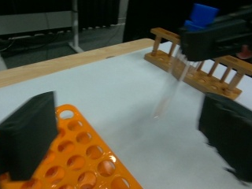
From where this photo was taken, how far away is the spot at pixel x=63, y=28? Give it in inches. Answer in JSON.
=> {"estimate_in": 83.2}
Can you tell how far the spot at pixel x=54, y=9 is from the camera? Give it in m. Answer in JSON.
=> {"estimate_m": 1.831}
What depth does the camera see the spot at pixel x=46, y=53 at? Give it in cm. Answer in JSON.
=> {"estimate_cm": 169.3}
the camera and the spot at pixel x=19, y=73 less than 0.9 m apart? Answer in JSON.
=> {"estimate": true}
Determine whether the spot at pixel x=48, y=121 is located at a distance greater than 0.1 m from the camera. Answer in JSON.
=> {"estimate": false}
